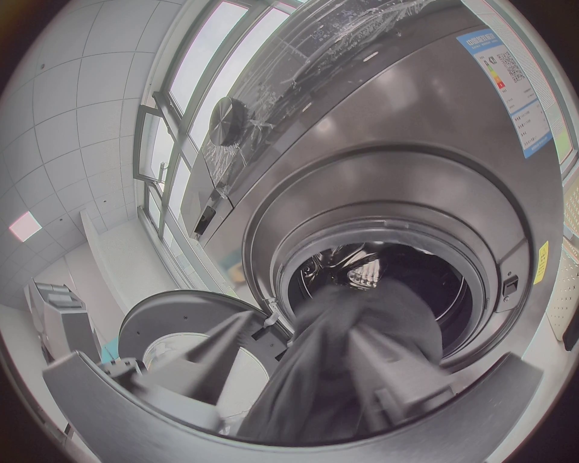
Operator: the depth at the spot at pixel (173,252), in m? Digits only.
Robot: 3.095
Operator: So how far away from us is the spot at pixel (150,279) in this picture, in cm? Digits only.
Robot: 257.8
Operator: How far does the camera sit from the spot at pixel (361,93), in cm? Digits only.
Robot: 9.1
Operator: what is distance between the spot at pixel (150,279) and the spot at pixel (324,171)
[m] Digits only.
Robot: 4.050
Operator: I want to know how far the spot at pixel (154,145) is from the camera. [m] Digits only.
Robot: 1.643
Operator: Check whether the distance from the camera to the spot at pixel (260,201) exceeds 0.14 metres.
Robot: yes
